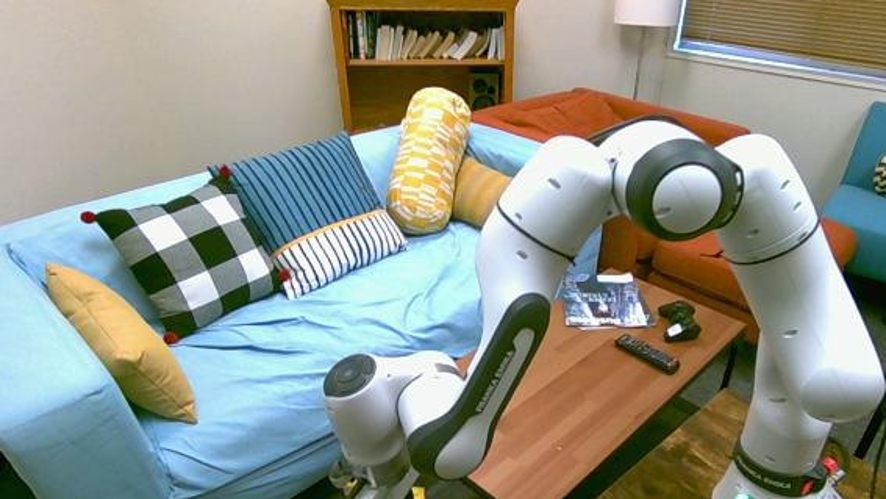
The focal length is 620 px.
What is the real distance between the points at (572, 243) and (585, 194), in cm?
5.6
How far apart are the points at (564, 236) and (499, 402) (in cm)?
20.3
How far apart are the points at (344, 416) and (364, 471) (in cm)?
10.5
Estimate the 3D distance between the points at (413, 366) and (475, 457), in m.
0.14
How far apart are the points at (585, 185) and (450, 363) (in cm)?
29.1
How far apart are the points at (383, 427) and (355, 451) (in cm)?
5.6
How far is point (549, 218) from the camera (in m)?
0.67
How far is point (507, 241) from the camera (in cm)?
68.3
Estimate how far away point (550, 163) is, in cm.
66.0
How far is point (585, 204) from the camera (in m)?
0.67
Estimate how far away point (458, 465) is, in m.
0.72
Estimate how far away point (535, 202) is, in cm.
66.7
